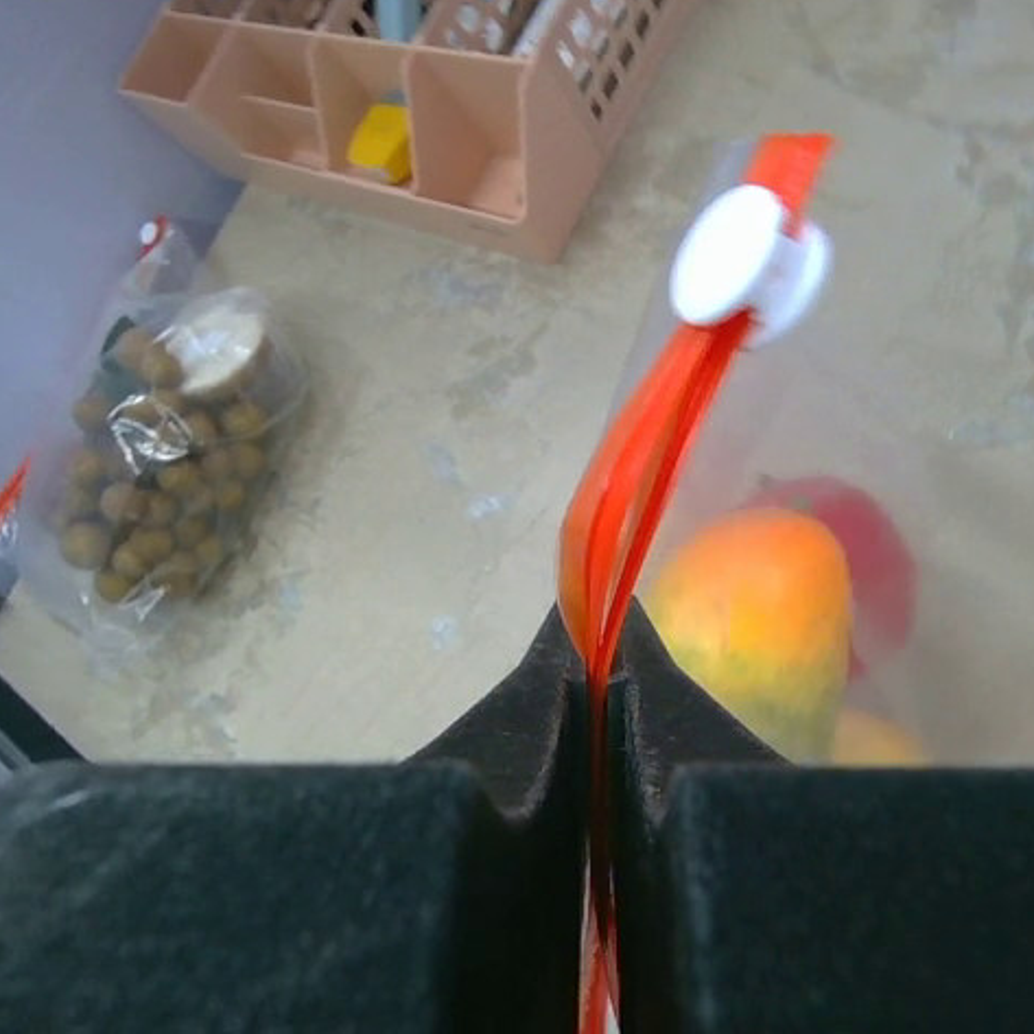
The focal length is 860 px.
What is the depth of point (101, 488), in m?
0.464
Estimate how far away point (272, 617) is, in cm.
49.7
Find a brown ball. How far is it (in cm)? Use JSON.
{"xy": [81, 541], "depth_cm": 47.6}
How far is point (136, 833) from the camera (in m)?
0.033
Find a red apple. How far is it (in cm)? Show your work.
Position in the image: (879, 554)
Edge pixels: (794, 479), (912, 625)
Apparent size = √((912 − 794)² + (625 − 479)²) = 188 px
Real size ≈ 8.4 cm
Depth = focal length × real size ÷ apparent size = 860 × 8.4 ÷ 188 = 38.4 cm
